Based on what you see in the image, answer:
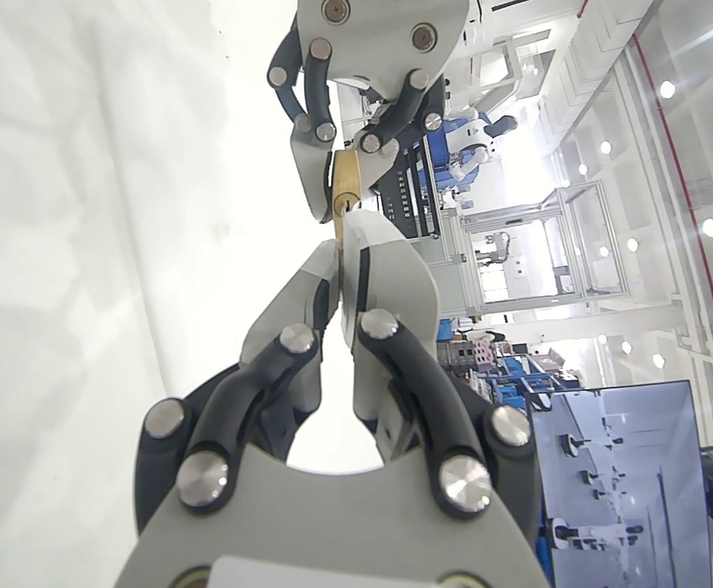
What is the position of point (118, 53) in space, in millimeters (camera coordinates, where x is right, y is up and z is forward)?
(-150, 151, 186)

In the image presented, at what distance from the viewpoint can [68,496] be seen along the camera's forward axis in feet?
0.517

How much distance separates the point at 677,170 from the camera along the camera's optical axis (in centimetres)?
429.7

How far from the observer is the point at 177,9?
9.21 inches

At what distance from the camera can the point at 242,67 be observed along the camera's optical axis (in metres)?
0.319

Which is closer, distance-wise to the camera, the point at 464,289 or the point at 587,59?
the point at 464,289

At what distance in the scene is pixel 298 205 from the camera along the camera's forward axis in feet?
1.373

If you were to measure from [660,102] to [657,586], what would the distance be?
16.771 feet

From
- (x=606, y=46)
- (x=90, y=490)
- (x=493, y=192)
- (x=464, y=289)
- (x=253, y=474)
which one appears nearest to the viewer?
(x=253, y=474)

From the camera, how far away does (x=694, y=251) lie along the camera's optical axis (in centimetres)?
428.3

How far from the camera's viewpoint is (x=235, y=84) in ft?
1.010

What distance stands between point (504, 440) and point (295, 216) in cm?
37.0

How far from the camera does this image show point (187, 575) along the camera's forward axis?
0.057 m

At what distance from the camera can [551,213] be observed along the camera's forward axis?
106.81 inches

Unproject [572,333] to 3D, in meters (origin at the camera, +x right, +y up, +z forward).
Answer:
(2.698, -0.472, 4.709)

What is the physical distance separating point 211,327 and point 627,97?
6396 mm

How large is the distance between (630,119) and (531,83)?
198.2 centimetres

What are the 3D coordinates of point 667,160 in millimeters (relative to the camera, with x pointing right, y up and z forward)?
(3893, 1642, 4356)

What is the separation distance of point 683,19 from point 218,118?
5887mm

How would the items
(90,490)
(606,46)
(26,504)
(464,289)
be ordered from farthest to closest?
(606,46), (464,289), (90,490), (26,504)

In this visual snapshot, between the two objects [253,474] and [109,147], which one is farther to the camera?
[109,147]

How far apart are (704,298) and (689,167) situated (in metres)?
1.537

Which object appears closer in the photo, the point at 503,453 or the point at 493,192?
the point at 503,453
